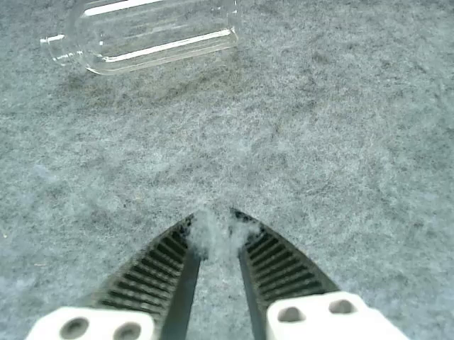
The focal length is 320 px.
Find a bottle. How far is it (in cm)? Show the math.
Position in the image: (114, 37)
Edges: (47, 37), (237, 37)
Size in the image = 237 - 47 = 190 px
Physical size ~ 12.8 cm
Distance = focal length * physical size / size in the image = 320 * 12.8 / 190 = 21.6 cm
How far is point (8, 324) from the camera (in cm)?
15.3
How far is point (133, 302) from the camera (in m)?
0.08
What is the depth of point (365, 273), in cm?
15.9
